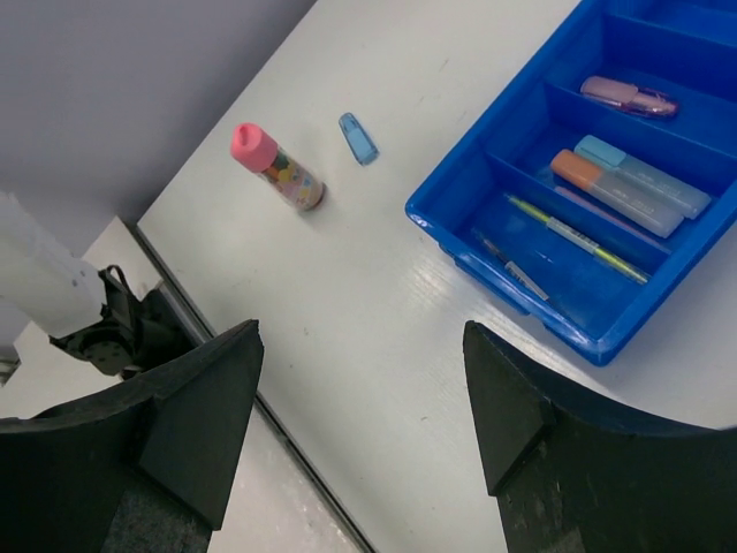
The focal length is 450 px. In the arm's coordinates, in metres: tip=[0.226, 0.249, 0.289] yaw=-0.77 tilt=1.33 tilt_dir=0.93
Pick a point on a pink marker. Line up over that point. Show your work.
Pink marker: pixel (630, 97)
Going straight down, the gripper lands at: (519, 419)
Error right in the image ~ 0.135 m
Error up in the image ~ 0.270 m
Image right, in the arm's axes = (cos(yaw), sin(yaw)) = (cos(-0.77), sin(-0.77)) = (0.718, -0.696)
Image up, in the arm's axes = (-sin(yaw), cos(yaw)) = (0.696, 0.718)
Move = error right * image right + error up * image up = 0.135 * (0.718, -0.696) + 0.270 * (0.696, 0.718) = (0.285, 0.100) m
Goal = tip + move = (0.226, 0.249) + (0.285, 0.100) = (0.511, 0.349) m
Distance to move = sqrt(0.285**2 + 0.100**2) = 0.302 m
Lined up to begin with (within 0.02 m)? 0.302 >= 0.02, so no
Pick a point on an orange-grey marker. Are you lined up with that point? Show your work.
Orange-grey marker: pixel (610, 194)
Going straight down, the gripper lands at: (519, 419)
Error right in the image ~ 0.102 m
Error up in the image ~ 0.175 m
Image right, in the arm's axes = (cos(yaw), sin(yaw)) = (cos(-0.77), sin(-0.77)) = (0.718, -0.696)
Image up, in the arm's axes = (-sin(yaw), cos(yaw)) = (0.696, 0.718)
Move = error right * image right + error up * image up = 0.102 * (0.718, -0.696) + 0.175 * (0.696, 0.718) = (0.195, 0.055) m
Goal = tip + move = (0.226, 0.249) + (0.195, 0.055) = (0.421, 0.304) m
Distance to move = sqrt(0.195**2 + 0.055**2) = 0.203 m
Lined up (within 0.02 m)? 0.203 >= 0.02, so no
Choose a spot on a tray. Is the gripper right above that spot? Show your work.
Tray: pixel (495, 285)
Going straight down, the gripper lands at: (519, 419)
Error right in the image ~ 0.007 m, after correcting for the viewing angle (in raw pixels, the point is left of the landing spot)
Error up in the image ~ 0.089 m
Image right, in the arm's axes = (cos(yaw), sin(yaw)) = (cos(-0.77), sin(-0.77)) = (0.718, -0.696)
Image up, in the arm's axes = (-sin(yaw), cos(yaw)) = (0.696, 0.718)
Move = error right * image right + error up * image up = 0.007 * (0.718, -0.696) + 0.089 * (0.696, 0.718) = (0.067, 0.059) m
Goal = tip + move = (0.226, 0.249) + (0.067, 0.059) = (0.293, 0.308) m
Distance to move = sqrt(0.067**2 + 0.059**2) = 0.089 m
Lined up (within 0.02 m)? 0.089 >= 0.02, so no
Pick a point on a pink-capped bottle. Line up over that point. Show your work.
Pink-capped bottle: pixel (278, 169)
Going straight down, the gripper lands at: (519, 419)
Error right in the image ~ -0.207 m
Error up in the image ~ 0.256 m
Image right, in the arm's axes = (cos(yaw), sin(yaw)) = (cos(-0.77), sin(-0.77)) = (0.718, -0.696)
Image up, in the arm's axes = (-sin(yaw), cos(yaw)) = (0.696, 0.718)
Move = error right * image right + error up * image up = -0.207 * (0.718, -0.696) + 0.256 * (0.696, 0.718) = (0.030, 0.328) m
Goal = tip + move = (0.226, 0.249) + (0.030, 0.328) = (0.256, 0.577) m
Distance to move = sqrt(0.030**2 + 0.328**2) = 0.329 m
Lined up to begin with (within 0.02 m)? 0.329 >= 0.02, so no
